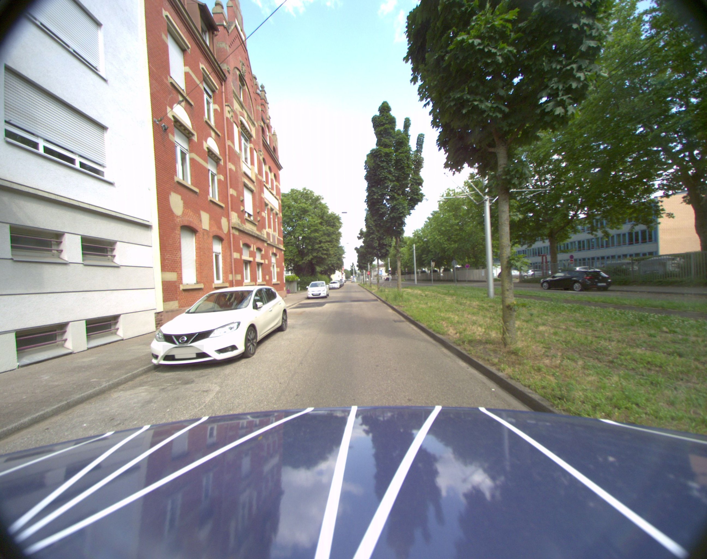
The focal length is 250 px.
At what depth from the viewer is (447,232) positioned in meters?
47.2

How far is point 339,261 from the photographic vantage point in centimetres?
6854

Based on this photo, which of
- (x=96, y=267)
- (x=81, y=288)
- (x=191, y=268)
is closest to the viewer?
(x=81, y=288)

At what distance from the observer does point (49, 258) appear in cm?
555

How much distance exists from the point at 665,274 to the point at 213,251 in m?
27.6

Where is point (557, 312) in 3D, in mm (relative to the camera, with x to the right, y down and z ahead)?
(6893, 1034, 8458)

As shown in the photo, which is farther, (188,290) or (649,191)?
(649,191)

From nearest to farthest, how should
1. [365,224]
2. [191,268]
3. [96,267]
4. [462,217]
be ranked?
[96,267] → [191,268] → [365,224] → [462,217]

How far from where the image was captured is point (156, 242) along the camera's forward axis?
8423 millimetres

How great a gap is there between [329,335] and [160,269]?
6341 millimetres

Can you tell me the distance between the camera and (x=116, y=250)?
22.9 ft

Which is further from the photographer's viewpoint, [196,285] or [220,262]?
[220,262]

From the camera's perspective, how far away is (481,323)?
7.66 meters

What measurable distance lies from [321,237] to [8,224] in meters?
34.8

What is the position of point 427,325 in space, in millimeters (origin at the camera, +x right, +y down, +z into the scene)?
(2256, 1332, 7740)

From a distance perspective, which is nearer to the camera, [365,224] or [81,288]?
[81,288]

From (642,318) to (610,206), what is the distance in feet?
67.1

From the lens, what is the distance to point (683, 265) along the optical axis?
15.4m

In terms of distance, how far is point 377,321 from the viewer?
9.66 m

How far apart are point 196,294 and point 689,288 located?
85.6ft

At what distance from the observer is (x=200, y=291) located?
10604 millimetres

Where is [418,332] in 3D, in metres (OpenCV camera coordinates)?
(1.93, 1.50, 7.50)

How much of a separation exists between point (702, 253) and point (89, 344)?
27.3m
